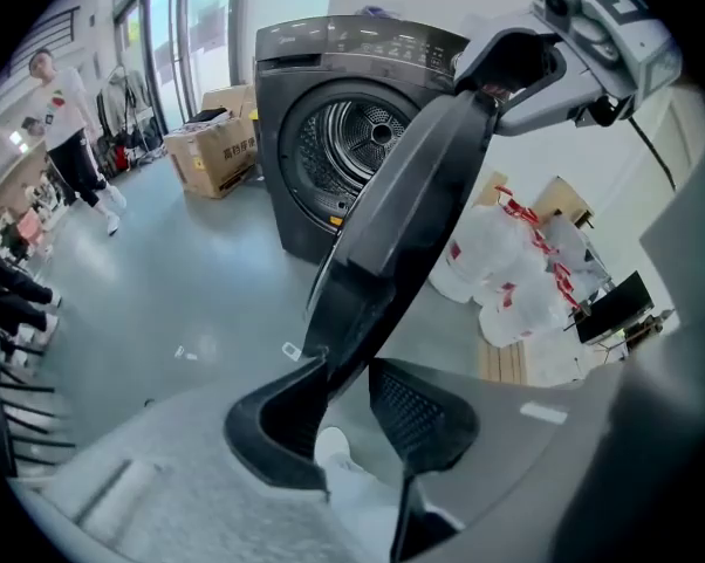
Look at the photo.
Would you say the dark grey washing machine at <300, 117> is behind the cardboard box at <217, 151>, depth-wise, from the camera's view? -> no
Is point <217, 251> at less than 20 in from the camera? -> no
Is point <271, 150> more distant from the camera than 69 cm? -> no
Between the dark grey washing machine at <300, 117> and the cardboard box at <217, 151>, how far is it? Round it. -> Best guess: 36 in.
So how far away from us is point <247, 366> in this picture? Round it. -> I'd say 22 in.
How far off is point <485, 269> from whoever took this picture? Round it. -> The camera is 26 in from point <485, 269>.
